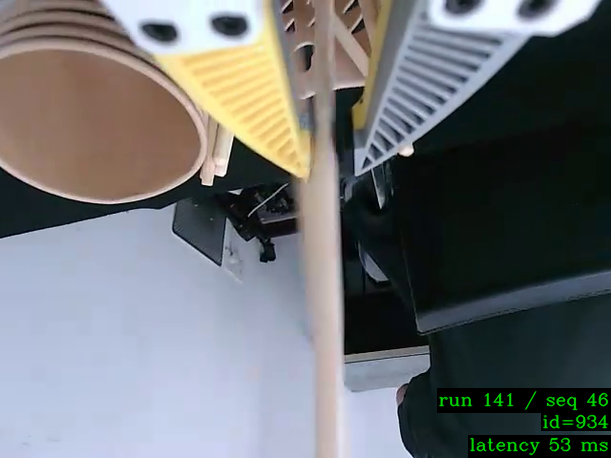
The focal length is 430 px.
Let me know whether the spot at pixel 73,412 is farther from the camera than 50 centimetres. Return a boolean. True
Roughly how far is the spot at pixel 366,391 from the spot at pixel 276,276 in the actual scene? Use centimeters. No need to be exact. 56
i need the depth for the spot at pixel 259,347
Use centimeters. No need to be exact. 137
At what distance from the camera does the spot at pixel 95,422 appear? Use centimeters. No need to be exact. 77
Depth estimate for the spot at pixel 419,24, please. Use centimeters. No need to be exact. 8
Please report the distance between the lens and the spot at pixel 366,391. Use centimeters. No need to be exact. 164
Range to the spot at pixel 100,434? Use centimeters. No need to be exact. 77
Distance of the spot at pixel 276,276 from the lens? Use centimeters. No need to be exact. 162
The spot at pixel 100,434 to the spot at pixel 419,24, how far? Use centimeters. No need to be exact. 90
